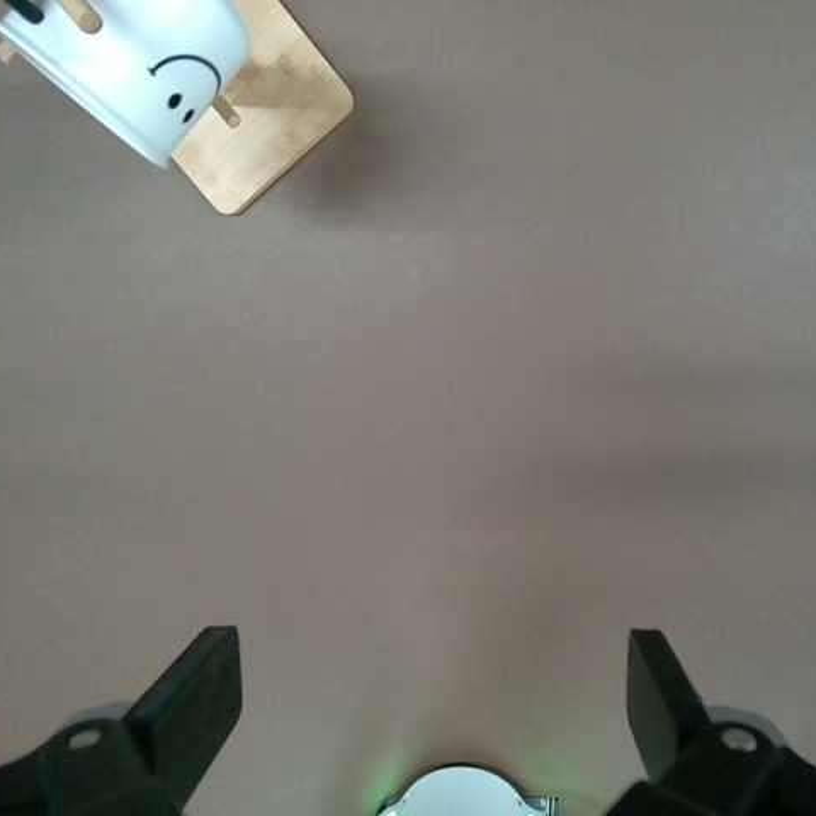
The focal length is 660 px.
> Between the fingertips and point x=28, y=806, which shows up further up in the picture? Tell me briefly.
The fingertips are further up in the picture.
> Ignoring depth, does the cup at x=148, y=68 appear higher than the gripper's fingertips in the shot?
Yes.
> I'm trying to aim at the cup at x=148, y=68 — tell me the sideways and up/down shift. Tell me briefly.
15.4 centimetres to the left and 22.0 centimetres up, roughly.
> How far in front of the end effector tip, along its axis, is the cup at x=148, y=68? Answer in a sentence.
I'd say 18.1 centimetres.
